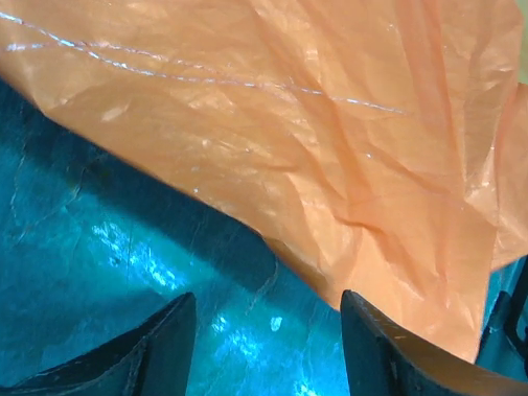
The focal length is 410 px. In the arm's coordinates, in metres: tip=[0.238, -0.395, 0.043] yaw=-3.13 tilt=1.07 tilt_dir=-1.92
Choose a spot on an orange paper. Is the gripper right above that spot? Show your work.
Orange paper: at (369, 131)
Spot straight below the gripper: (226, 301)
Gap right in the picture ≈ 0.039 m
Gap up in the picture ≈ 0.068 m
Picture right, in the arm's axes = (cos(yaw), sin(yaw)) = (cos(-3.13), sin(-3.13)) = (-1.000, -0.012)
Picture up, in the arm's axes = (-sin(yaw), cos(yaw)) = (0.012, -1.000)
Move = gap right × picture right + gap up × picture up = 0.039 × (-1.000, -0.012) + 0.068 × (0.012, -1.000) = (-0.038, -0.068) m
Goal = tip + move = (0.238, -0.395) + (-0.038, -0.068) = (0.200, -0.463) m
Length of the move = √((-0.038)² + (-0.068)²) = 0.078 m
Lined up (within 0.02 m)? 0.078 ≥ 0.02, so no
